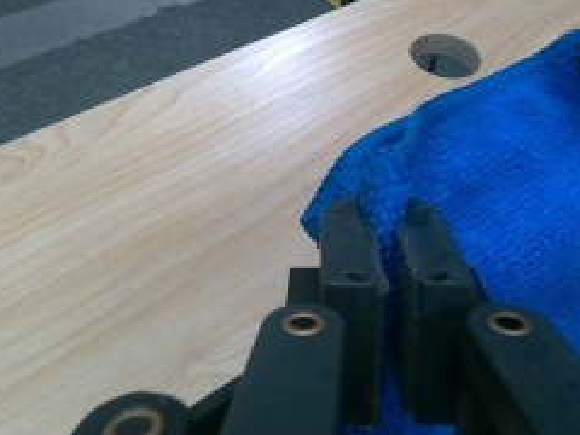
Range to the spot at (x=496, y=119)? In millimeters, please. 126 millimeters.
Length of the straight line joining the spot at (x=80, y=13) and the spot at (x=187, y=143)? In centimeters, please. 125.2 centimeters.
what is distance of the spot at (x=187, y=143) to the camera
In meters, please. 0.300 meters.
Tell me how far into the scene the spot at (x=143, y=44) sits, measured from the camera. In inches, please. 50.8 inches.
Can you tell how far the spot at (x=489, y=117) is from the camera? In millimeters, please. 125 millimeters.
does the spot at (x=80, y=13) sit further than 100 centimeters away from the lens Yes.
